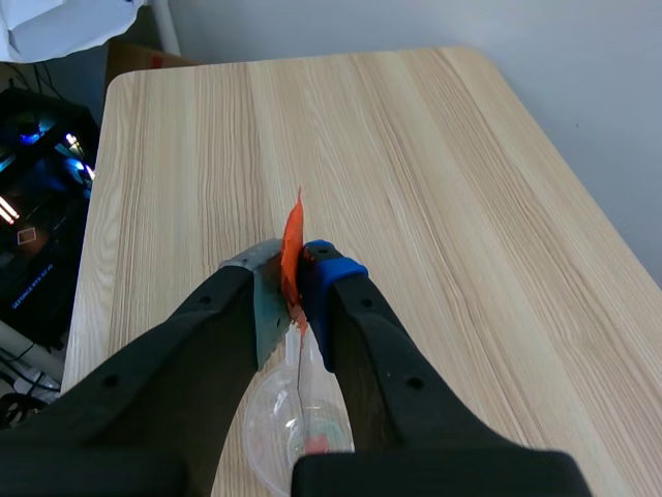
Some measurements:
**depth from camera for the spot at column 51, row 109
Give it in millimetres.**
913 mm.

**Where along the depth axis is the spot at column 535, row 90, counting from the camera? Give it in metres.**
0.688 m.

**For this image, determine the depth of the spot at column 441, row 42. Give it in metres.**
0.692 m.

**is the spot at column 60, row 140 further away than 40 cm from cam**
Yes.

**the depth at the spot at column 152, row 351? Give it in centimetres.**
6.8 cm.

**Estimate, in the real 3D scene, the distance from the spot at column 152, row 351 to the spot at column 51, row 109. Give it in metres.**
1.101 m.

